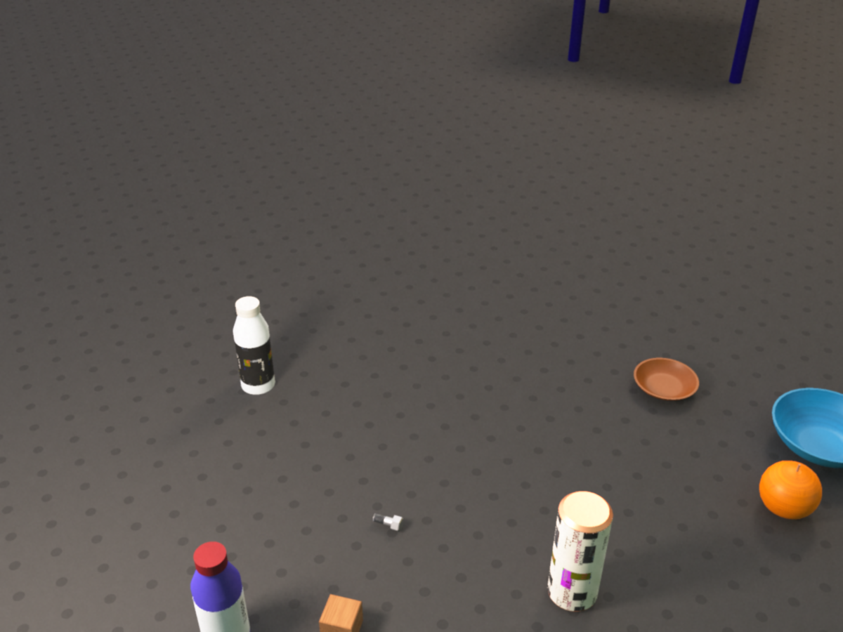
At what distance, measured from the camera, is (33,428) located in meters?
1.179

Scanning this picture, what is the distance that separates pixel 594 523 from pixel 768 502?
0.927 feet

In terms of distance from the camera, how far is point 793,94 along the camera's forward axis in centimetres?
205.2

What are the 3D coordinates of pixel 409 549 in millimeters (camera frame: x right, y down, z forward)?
(-14, 263, 1025)

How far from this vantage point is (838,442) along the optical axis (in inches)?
45.64

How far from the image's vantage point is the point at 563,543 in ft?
2.976

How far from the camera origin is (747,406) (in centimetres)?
121.7

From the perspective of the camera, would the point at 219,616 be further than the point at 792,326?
No

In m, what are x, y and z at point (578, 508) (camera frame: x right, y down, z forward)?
(0.155, 0.190, 0.900)

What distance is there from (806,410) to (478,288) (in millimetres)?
510

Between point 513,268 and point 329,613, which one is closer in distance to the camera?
point 329,613

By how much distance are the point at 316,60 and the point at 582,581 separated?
5.279ft

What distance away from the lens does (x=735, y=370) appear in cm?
127.8

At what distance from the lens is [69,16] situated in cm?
244.7

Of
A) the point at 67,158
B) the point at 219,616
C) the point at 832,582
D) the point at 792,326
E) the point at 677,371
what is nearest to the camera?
the point at 219,616

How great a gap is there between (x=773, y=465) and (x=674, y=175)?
81.3 centimetres

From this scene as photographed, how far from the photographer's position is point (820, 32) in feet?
7.789
